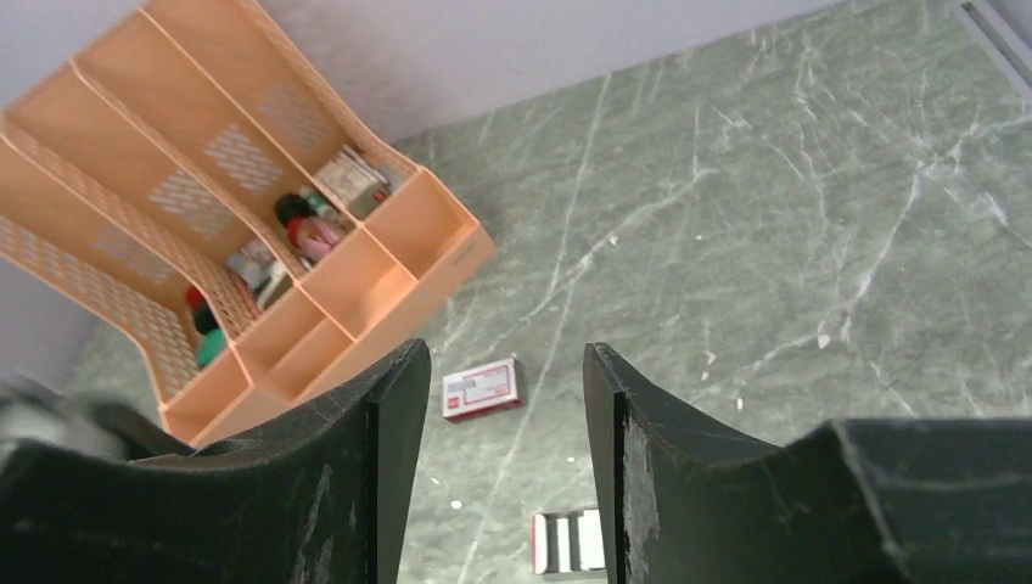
the white-and-red box max extent	2.7 inches
width of the white-and-red box	1.6 inches
